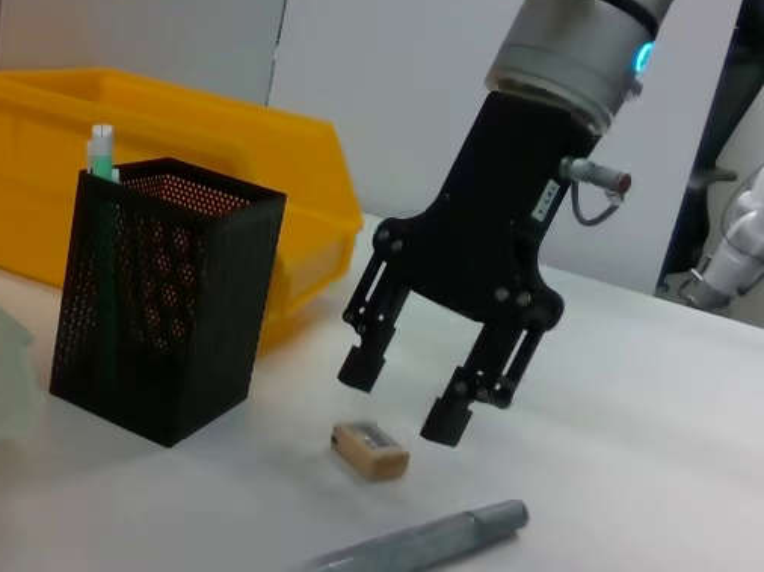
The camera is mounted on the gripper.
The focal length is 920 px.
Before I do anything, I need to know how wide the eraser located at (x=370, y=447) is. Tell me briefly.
It's about 2.2 cm across.
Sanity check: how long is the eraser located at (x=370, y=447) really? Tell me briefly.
Probably 3.5 cm.
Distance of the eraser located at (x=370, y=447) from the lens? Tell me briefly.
41.2 cm from the camera.
